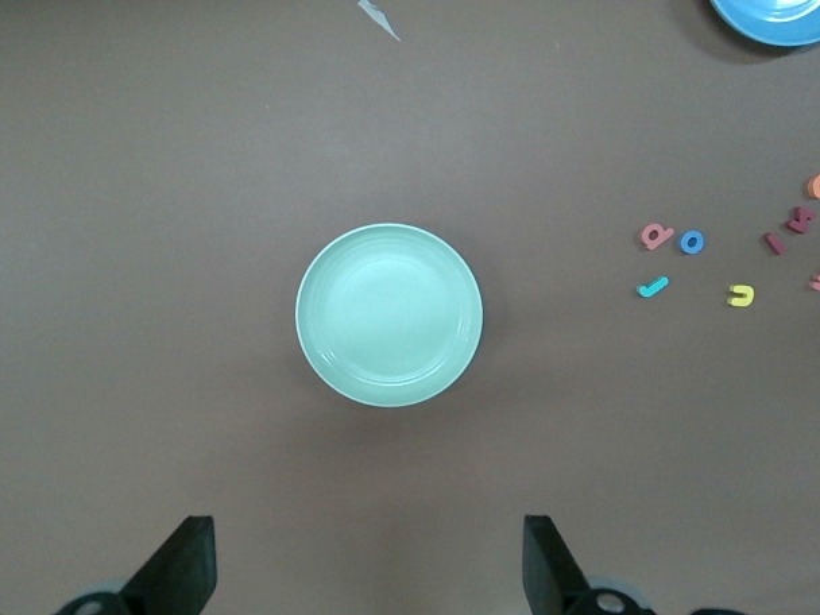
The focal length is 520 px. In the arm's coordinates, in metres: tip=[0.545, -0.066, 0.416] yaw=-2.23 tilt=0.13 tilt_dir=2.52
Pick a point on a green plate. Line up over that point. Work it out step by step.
Green plate: at (389, 313)
Where the gripper would land: (391, 302)
Offset right in the image ≈ -0.004 m
Offset up in the image ≈ -0.012 m
Image right, in the arm's axes = (cos(yaw), sin(yaw)) = (cos(-2.23), sin(-2.23)) = (-0.612, -0.790)
Image up, in the arm's axes = (-sin(yaw), cos(yaw)) = (0.790, -0.612)
Move = offset right · image right + offset up · image up = -0.004 · (-0.612, -0.790) + (-0.012) · (0.790, -0.612) = (-0.007, 0.011) m
Goal = tip + move = (0.545, -0.066) + (-0.007, 0.011) = (0.538, -0.055) m
Distance to move = √((-0.007)² + 0.011²) = 0.013 m
Lined up before moving (within 0.02 m)? 0.013 < 0.02, so yes
